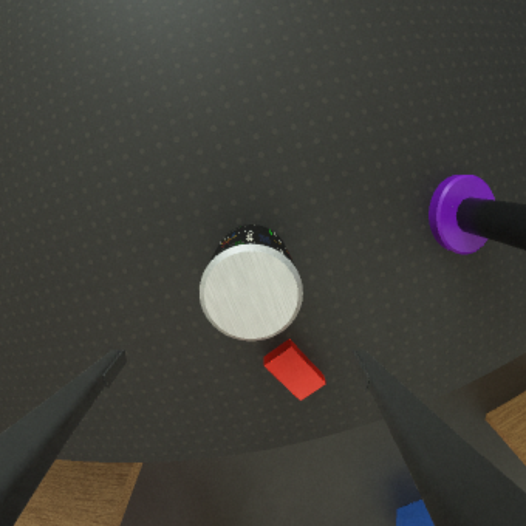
wrist camera: gripper needs up or down to point at the block?

Down.

Let me know the depth of the block.

13.0 in.

how far should the hand go to the side and up or down to be in front of the can

Right: 0.2 in, then up: 0.2 in.

Give the straight-line distance between the surface at (181, 399) and the tool tip.

11.4 in.

How far laterally do the gripper fingers have to travel to be aligned with the surface at (93, 198)?

Left: 6.6 in.

For the fingers to point straight at the surface at (42, 129), how much horizontal and vertical travel is needed?

Left: 9.4 in, then up: 5.7 in.

Give the along-axis distance from the fingertip plane to the can.

3.7 in.

How far is the block laterally from where the fingertips are?

Right: 2.0 in.

